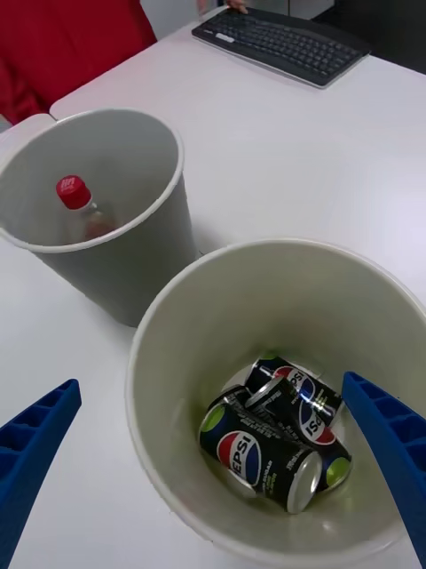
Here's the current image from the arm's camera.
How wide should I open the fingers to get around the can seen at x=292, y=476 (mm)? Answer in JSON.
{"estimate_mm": 51}
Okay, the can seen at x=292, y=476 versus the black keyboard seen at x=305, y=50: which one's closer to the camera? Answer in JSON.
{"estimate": "can"}
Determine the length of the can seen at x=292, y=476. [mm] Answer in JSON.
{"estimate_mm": 115}
